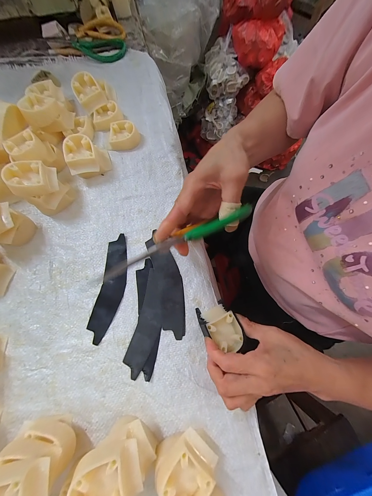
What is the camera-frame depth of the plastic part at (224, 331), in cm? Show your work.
Opposite edges: (213, 307), (236, 353)
Real size parallel to the image plane ≈ 6.9 cm
Apparent size = √((236 − 213)² + (353 − 307)²) = 51 px
Focal length ≈ 190 px
Distance = focal length × real size / apparent size = 190 × 6.9 / 51 = 25.7 cm
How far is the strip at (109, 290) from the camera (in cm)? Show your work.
Opposite edges: (124, 236), (95, 345)
Real size parallel to the image plane ≈ 16.8 cm
Apparent size = √((124 − 95)² + (345 − 236)²) = 113 px
Distance = focal length × real size / apparent size = 190 × 16.8 / 113 = 28.2 cm
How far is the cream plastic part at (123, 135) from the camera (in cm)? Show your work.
Opposite edges: (109, 136), (141, 136)
Real size parallel to the image plane ≈ 5.8 cm
Apparent size = 141 − 109 = 32 px
Distance = focal length × real size / apparent size = 190 × 5.8 / 32 = 34.4 cm
